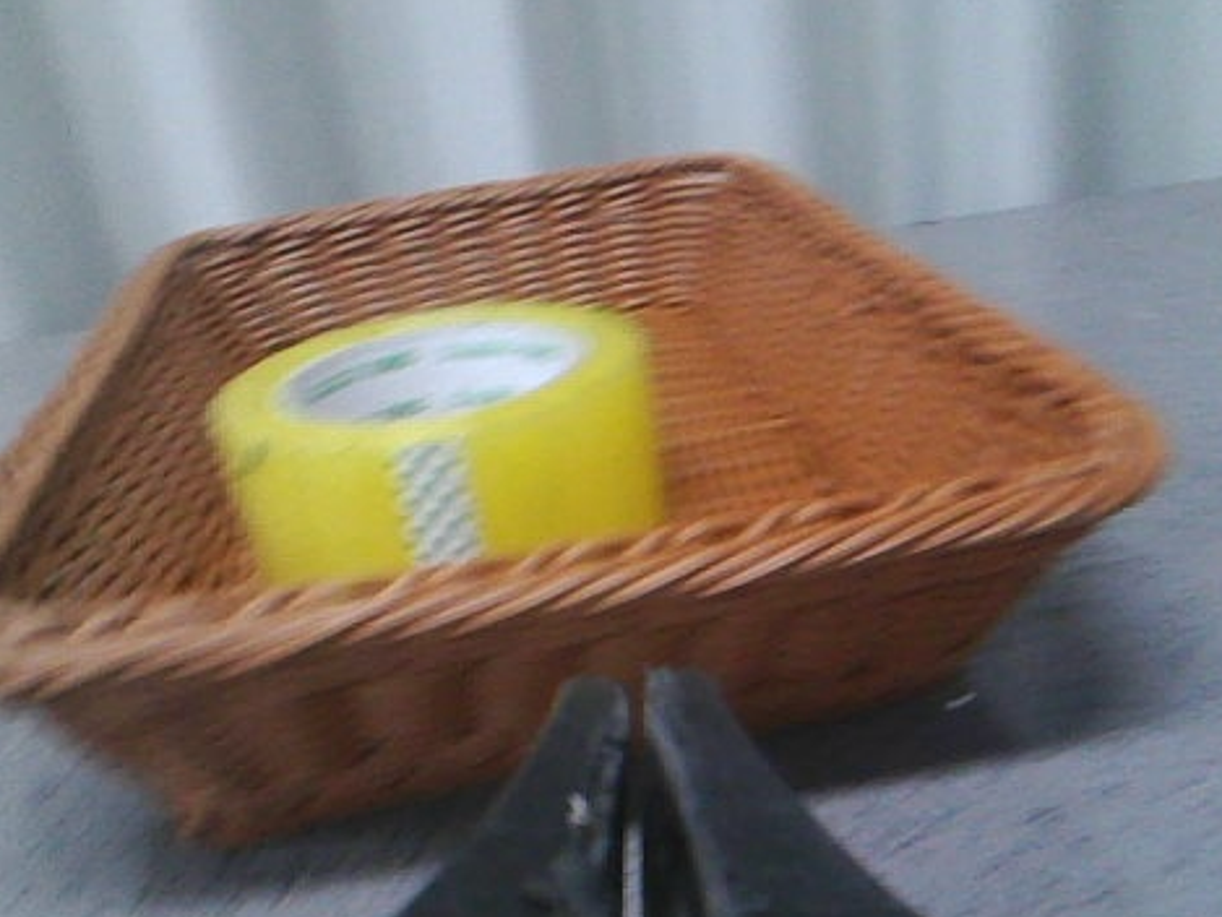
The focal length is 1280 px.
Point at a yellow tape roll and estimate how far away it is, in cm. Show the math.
Pixel: (452, 436)
Opposite edges: (228, 473), (649, 402)
Apparent size = √((649 - 228)² + (473 - 402)²) = 427 px
Real size ≈ 10.4 cm
Distance from the camera = focal length × real size / apparent size = 1280 × 10.4 / 427 = 31.2 cm
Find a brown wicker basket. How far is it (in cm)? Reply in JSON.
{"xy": [887, 457], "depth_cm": 33.9}
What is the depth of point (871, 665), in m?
0.267
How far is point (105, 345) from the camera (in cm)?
38.1
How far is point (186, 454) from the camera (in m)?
0.374
